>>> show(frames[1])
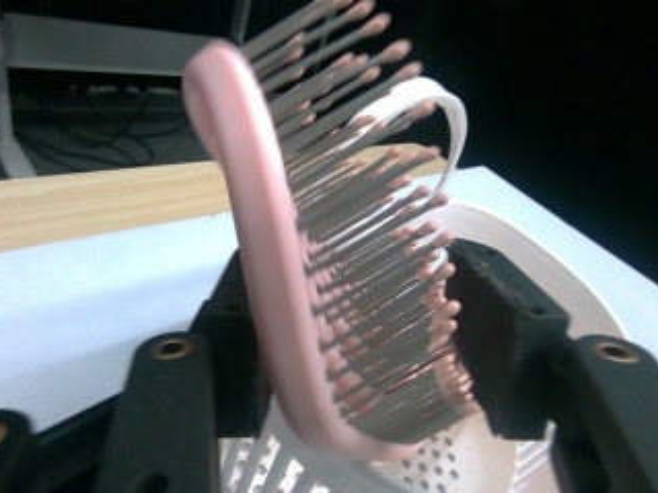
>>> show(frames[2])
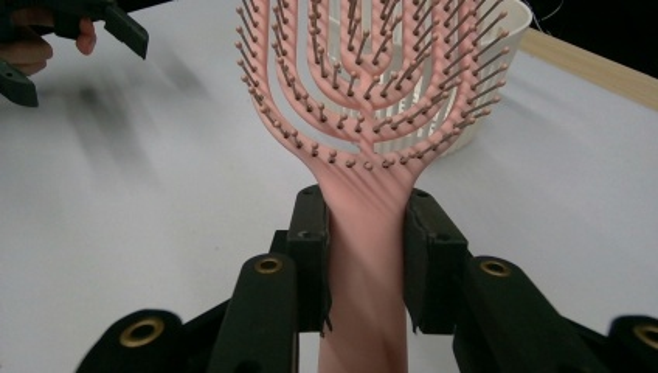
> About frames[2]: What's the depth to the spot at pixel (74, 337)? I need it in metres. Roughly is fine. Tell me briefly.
Roughly 0.2 m.
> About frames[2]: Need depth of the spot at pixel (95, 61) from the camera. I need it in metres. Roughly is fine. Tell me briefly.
I'd say 0.4 m.
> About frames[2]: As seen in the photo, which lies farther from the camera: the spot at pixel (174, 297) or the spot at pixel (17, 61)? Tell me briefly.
The more distant is the spot at pixel (17, 61).
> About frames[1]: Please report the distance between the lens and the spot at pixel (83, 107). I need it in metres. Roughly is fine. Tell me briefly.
I'd estimate 1.7 m.
